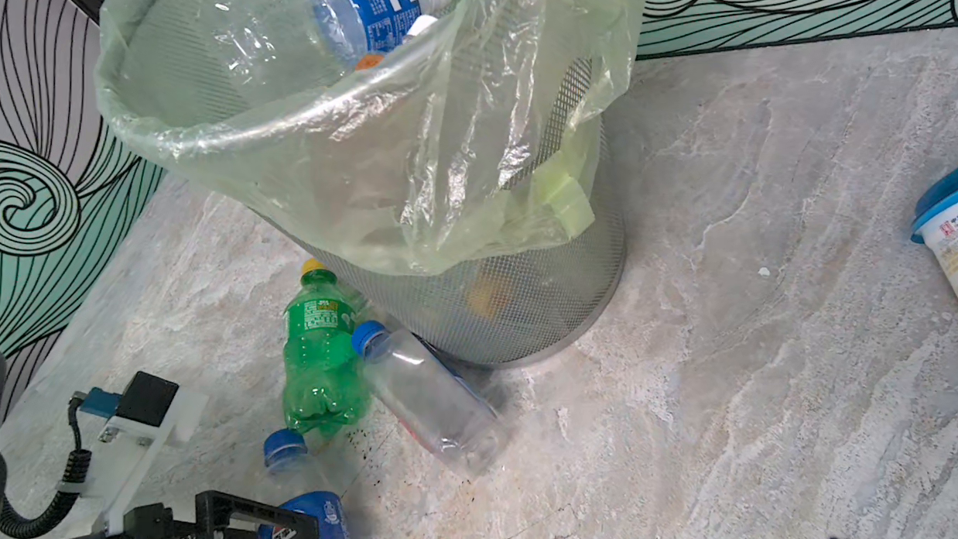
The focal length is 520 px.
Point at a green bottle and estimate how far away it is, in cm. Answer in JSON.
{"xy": [327, 399], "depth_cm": 42.0}
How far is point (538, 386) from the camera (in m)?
0.424
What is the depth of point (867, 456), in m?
0.337
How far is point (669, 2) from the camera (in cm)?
55.7
